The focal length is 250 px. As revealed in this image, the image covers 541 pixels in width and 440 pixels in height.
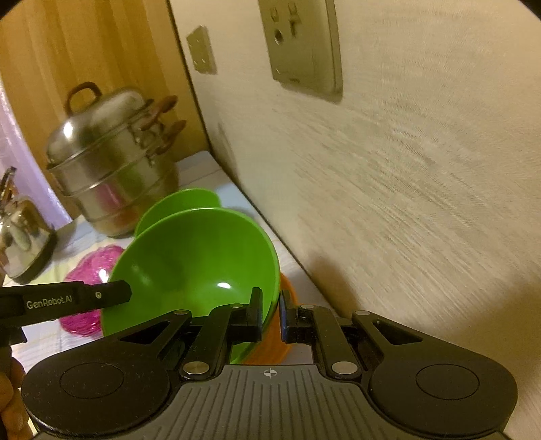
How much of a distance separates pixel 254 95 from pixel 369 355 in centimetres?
27.1

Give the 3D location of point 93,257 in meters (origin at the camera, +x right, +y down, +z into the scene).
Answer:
(-0.335, 0.046, 0.401)

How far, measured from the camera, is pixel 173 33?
46.9 cm

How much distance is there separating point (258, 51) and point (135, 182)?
352 mm

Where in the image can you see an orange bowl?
(271, 349)

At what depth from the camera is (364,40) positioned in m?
0.091

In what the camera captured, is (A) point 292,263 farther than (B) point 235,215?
Yes

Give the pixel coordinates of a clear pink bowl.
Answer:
(91,271)

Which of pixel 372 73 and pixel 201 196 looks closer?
pixel 372 73

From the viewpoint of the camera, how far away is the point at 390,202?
5.37 inches

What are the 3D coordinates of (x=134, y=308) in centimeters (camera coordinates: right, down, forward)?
(-10.5, 5.9, 17.2)

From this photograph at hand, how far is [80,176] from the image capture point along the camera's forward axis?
1.218ft

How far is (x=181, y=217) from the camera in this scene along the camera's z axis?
19.3cm

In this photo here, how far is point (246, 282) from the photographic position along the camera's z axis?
194 millimetres

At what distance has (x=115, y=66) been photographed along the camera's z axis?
45.4cm

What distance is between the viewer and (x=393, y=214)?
0.138m

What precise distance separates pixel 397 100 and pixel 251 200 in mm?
423

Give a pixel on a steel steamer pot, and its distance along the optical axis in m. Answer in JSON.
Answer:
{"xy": [115, 162], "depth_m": 0.386}

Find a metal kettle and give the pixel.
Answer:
[20,234]

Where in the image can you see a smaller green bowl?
(179, 206)

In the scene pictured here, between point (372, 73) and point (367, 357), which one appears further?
point (372, 73)

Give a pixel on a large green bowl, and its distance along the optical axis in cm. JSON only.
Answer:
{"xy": [200, 267], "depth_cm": 20.7}

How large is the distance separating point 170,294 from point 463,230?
0.211 m
